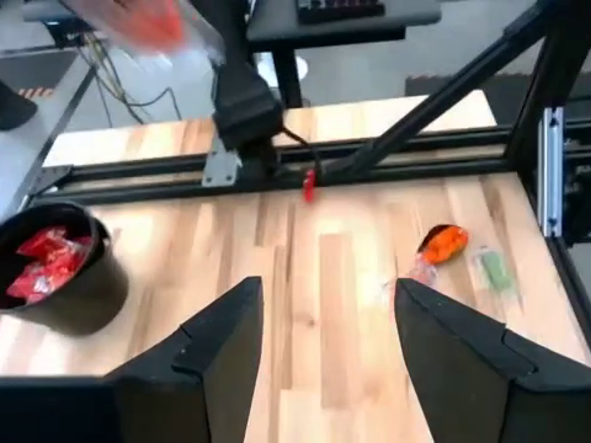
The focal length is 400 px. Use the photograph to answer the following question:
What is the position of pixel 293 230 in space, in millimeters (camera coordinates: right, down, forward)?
(-3, 13, 545)

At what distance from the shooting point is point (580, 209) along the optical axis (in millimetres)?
599

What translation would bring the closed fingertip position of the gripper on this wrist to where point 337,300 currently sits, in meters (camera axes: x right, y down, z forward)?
(0.041, 0.075, 0.365)

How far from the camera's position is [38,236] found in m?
0.488

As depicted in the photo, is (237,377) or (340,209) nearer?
(237,377)

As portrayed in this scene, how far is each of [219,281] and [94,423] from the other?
1.600ft

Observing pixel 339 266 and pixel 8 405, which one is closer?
pixel 8 405

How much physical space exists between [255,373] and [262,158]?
0.480 metres

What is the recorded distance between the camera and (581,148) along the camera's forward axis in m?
0.547

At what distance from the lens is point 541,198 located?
496mm

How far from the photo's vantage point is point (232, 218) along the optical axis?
572 mm

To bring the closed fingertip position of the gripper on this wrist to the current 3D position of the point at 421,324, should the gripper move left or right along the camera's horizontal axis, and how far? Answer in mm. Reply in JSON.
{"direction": "right", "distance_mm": 18}

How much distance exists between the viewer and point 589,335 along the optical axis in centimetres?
40.9

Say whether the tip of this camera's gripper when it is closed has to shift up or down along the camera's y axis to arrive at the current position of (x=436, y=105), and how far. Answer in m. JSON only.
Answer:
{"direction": "up", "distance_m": 0.159}

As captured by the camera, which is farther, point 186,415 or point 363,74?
point 363,74

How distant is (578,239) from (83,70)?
288.4cm

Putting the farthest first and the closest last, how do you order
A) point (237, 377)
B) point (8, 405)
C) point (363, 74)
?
point (363, 74)
point (237, 377)
point (8, 405)

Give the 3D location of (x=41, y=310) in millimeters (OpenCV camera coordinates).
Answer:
(-265, 93, 409)

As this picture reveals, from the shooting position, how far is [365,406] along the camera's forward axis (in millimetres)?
401

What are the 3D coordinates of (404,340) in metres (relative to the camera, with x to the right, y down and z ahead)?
(0.027, 0.029, 0.098)

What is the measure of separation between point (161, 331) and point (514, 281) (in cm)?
42.0

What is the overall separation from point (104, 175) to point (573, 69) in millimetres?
661

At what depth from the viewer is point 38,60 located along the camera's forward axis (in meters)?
2.774

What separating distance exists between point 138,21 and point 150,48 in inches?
0.40

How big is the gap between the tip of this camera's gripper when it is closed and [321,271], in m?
0.394

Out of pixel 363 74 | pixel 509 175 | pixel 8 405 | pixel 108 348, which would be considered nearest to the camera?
pixel 8 405

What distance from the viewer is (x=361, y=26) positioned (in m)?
0.735
